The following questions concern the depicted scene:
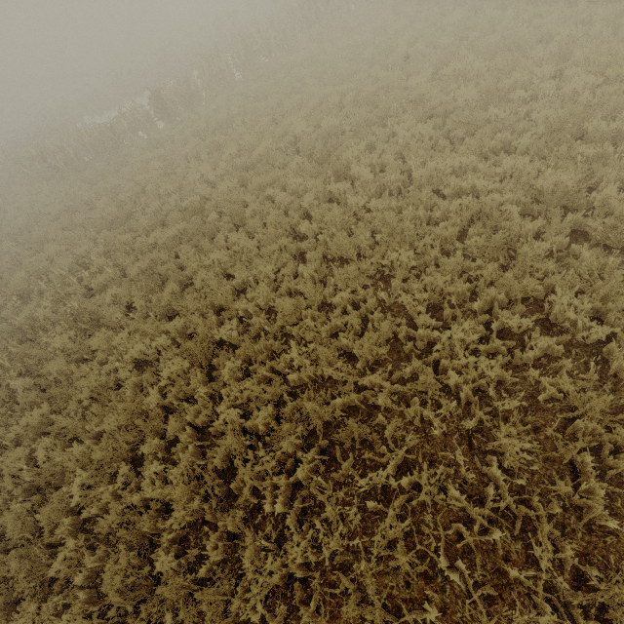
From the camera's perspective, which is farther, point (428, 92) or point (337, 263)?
point (428, 92)

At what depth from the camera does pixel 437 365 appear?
4957mm

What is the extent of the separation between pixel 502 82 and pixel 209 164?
9860 mm

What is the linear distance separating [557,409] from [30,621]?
761 cm

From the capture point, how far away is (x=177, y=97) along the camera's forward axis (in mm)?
17906

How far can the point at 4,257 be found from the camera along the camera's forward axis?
12.9 meters

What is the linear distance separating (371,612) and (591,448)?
322 cm

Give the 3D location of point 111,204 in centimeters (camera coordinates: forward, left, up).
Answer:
(1286, 826, 444)

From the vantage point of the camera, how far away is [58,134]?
78.9 ft

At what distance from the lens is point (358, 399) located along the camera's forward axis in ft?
16.2

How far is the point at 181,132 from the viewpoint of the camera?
16031 mm

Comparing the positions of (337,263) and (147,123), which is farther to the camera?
(147,123)

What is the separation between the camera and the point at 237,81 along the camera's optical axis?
17.5 m

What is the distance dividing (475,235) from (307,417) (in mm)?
4608

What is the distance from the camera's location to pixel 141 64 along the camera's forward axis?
94.5 ft

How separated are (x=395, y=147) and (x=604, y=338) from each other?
6.77 metres

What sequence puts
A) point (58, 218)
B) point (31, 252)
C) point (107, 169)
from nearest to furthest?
point (31, 252)
point (58, 218)
point (107, 169)

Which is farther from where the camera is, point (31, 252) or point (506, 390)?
point (31, 252)

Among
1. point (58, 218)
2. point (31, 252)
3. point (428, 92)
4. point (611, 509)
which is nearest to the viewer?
point (611, 509)

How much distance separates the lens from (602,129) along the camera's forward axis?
6.18m

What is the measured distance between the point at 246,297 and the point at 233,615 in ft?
17.8

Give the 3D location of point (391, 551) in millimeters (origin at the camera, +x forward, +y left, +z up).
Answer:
(3807, -970, -2920)

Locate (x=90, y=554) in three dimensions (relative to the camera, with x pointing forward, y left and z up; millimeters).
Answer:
(4793, 3408, -3722)
